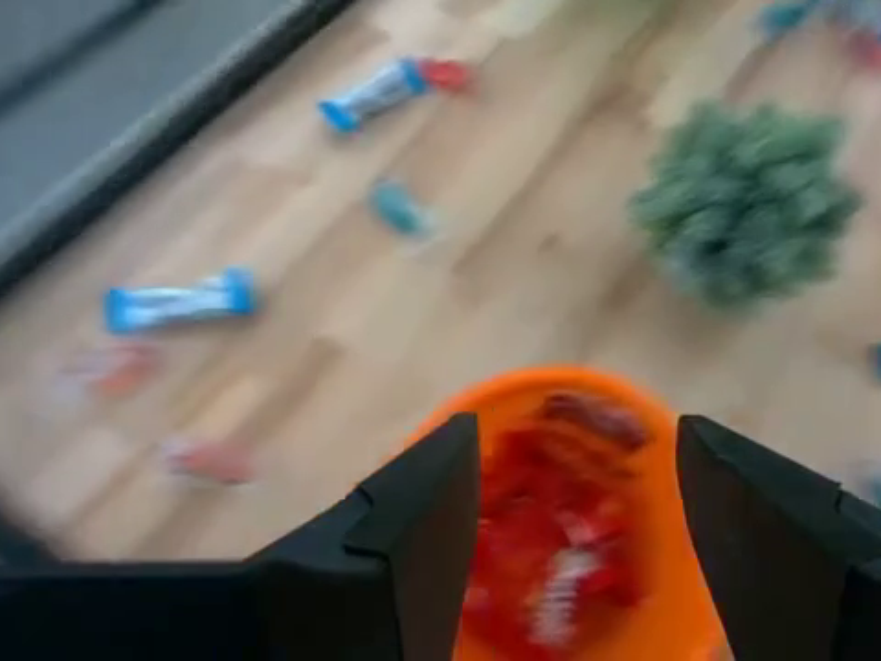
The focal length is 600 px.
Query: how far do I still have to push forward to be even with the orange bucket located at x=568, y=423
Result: ~20.1 centimeters.
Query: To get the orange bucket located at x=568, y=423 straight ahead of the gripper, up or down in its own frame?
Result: Down.
